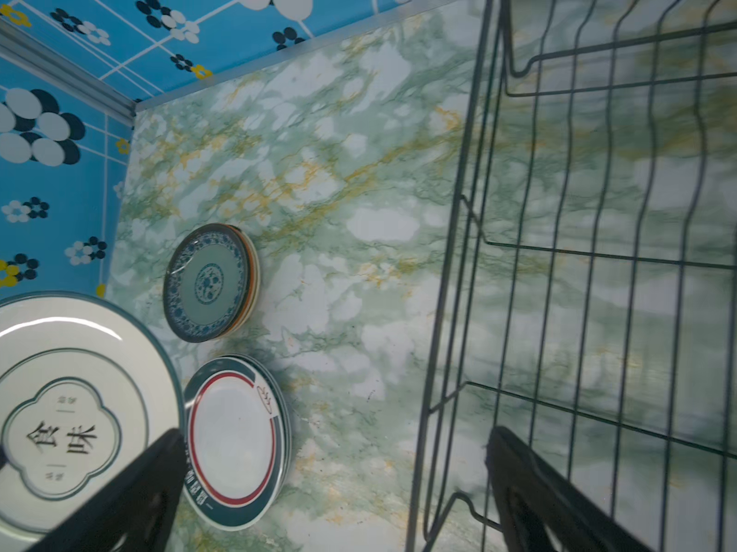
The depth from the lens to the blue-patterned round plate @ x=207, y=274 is 16.8 inches.
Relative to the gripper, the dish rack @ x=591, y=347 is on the right.
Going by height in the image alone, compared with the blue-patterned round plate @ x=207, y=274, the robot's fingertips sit lower.
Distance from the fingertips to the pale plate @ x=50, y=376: 10.0 inches.
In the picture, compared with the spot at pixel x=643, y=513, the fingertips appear higher.
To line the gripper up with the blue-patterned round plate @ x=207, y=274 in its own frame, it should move 6.7 inches left and 4.2 inches down.
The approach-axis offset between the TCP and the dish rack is 5.4 inches.
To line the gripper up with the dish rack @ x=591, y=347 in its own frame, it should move 8.4 inches right and 3.1 inches down.
